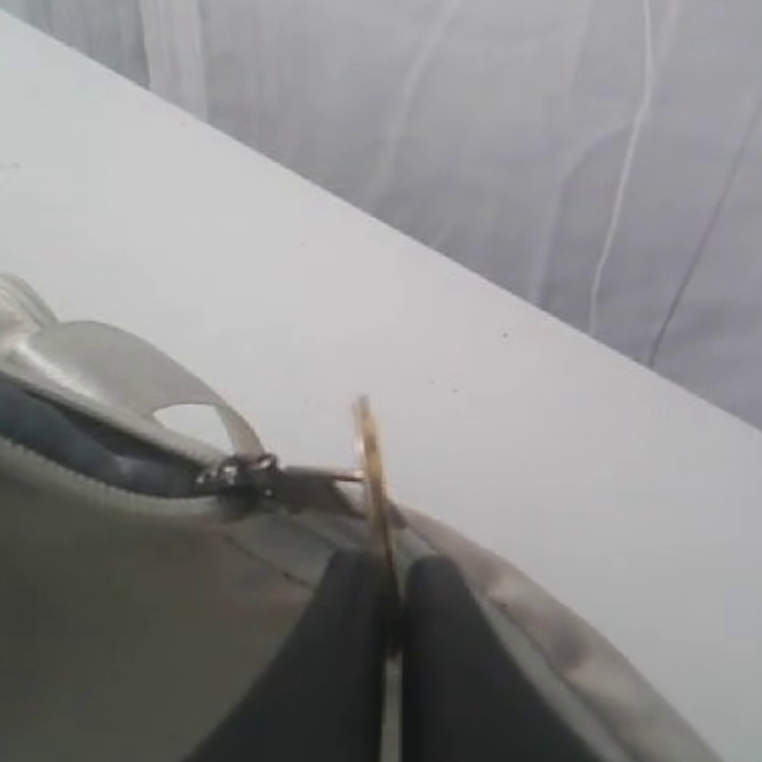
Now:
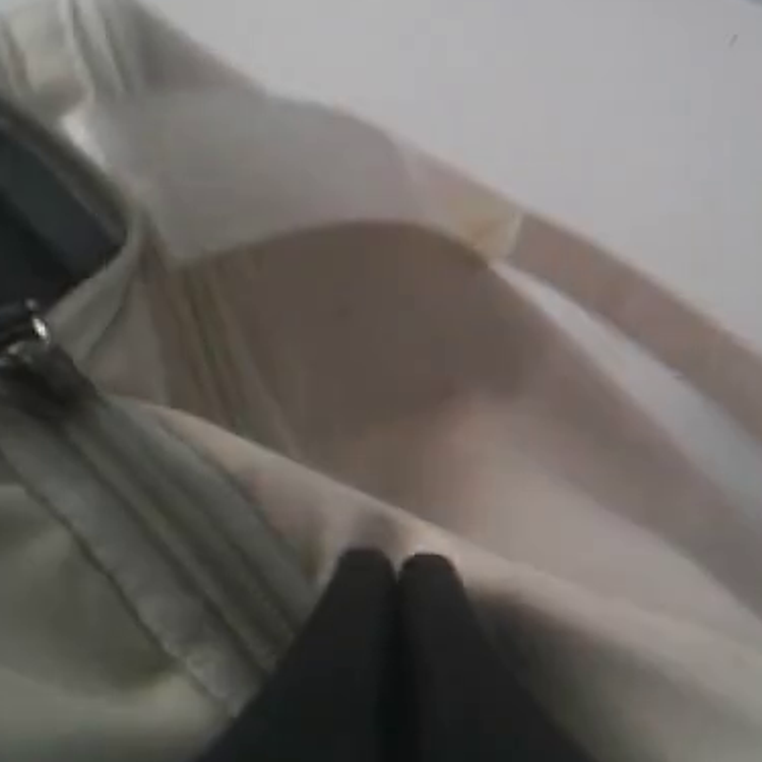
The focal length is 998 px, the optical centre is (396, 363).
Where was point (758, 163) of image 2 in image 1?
[498, 463]
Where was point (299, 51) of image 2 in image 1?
[162, 335]
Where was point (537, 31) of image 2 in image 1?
[350, 337]
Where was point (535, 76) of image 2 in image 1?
[344, 375]
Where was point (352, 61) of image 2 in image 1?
[204, 349]
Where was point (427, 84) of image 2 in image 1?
[261, 373]
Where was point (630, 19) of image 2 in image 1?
[421, 335]
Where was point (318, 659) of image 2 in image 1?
on the gripper
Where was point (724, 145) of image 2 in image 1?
[476, 446]
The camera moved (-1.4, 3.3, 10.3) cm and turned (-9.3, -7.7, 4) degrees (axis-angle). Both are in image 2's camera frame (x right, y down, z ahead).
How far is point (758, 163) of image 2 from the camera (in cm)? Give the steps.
Match in image 1: (498, 463)
Lens distortion: small
With the camera's turn undone = (498, 463) rotated by (9.3, 7.7, -4) degrees = (637, 289)
Shift in y = 289 - 163 = 126 px
Pixels from centre = 289 - 363 = -74 px
Depth = (focal length · move down - pixels from centre · move ahead) / shift = (998 · 3.3 - (-74) · 10.3) / 126 = (3293.4 - (-762.2)) / 126 = 4055.6 / 126 = 32.2 cm
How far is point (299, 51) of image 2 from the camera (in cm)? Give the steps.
Match in image 1: (162, 335)
Lens distortion: small
With the camera's turn undone = (162, 335) rotated by (9.3, 7.7, -4) degrees = (290, 185)
Shift in y = 185 - 51 = 134 px
Pixels from centre = 185 - 363 = -178 px
Depth = (focal length · move down - pixels from centre · move ahead) / shift = (998 · 3.3 - (-178) · 10.3) / 134 = (3293.4 - (-1833.4)) / 134 = 5126.8 / 134 = 38.3 cm
